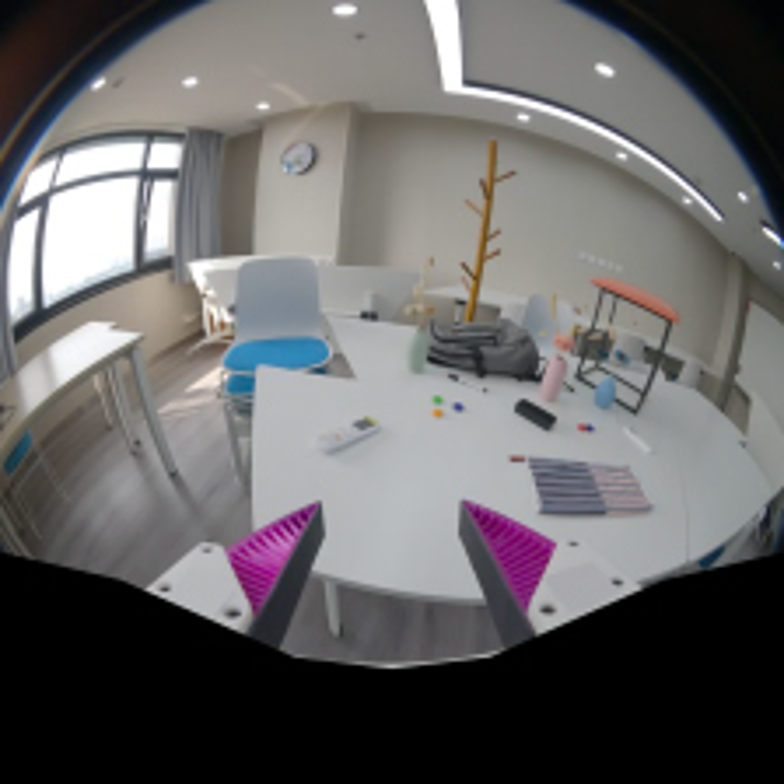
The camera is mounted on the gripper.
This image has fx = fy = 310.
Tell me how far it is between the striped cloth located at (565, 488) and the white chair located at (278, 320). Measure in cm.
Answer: 131.8
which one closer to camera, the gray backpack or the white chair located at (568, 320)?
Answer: white chair
